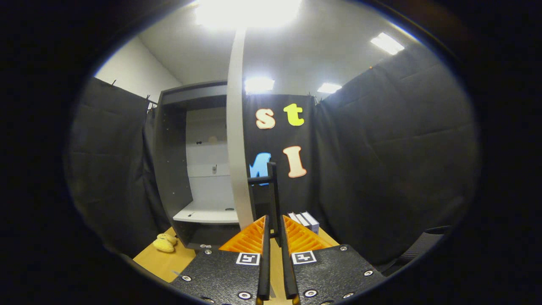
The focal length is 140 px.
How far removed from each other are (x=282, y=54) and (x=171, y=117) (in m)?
2.212

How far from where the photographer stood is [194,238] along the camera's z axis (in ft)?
1.675

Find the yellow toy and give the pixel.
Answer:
(165, 242)

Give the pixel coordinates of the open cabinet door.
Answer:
(235, 140)

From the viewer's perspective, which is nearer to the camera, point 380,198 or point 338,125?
point 380,198

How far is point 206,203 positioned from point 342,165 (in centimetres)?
96.7

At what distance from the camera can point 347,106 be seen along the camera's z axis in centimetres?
86.8

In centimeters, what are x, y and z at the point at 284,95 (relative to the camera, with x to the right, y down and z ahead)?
(10.5, -76.4, 134.9)

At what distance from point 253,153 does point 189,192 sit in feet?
2.260

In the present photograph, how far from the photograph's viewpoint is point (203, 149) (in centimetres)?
69.6

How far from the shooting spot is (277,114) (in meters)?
1.305

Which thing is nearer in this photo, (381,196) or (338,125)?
(381,196)

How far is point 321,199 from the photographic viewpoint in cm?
115.6

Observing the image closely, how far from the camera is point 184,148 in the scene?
0.671m

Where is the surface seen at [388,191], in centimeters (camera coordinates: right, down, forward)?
(60.7, 20.6, 53.4)

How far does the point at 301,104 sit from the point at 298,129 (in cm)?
35.2

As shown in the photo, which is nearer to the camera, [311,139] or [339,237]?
[339,237]

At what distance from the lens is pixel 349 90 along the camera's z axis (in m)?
0.791

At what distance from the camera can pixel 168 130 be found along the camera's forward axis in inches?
19.15
